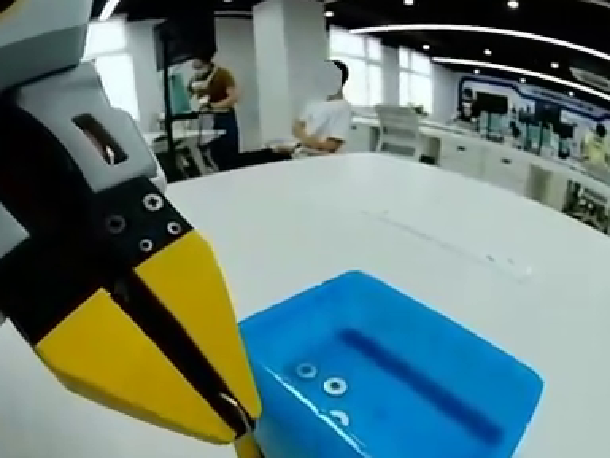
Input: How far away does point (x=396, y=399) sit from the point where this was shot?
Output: 20.5 cm
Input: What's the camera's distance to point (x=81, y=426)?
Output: 16.5 cm
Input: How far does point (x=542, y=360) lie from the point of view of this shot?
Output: 24.1 cm
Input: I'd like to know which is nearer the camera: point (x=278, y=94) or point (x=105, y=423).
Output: point (x=105, y=423)
